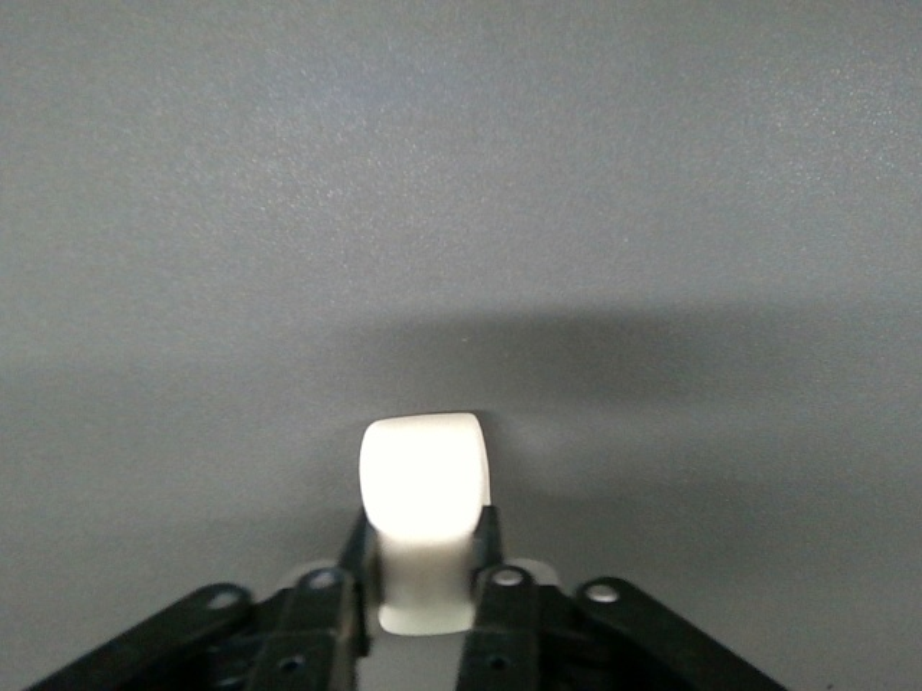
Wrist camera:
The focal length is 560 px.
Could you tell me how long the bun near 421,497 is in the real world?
approximately 0.058 m

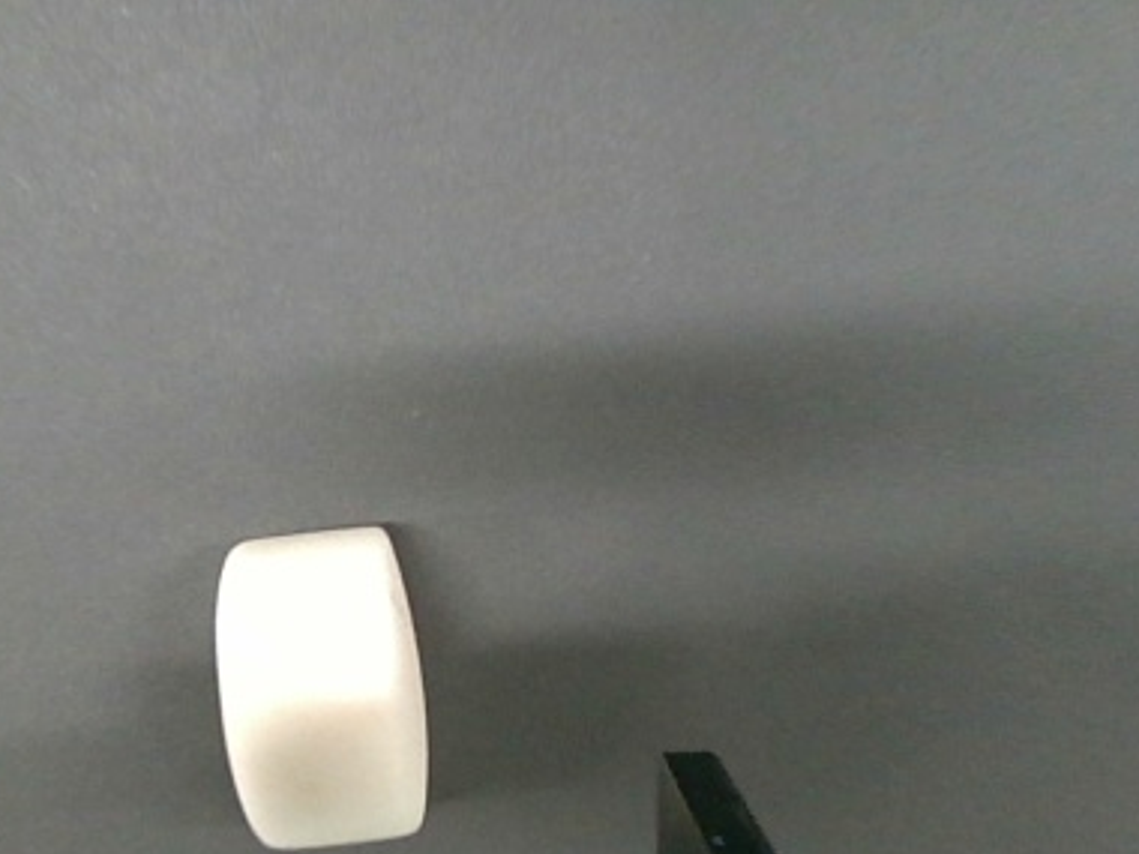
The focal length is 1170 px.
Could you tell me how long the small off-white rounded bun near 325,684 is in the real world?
approximately 0.059 m

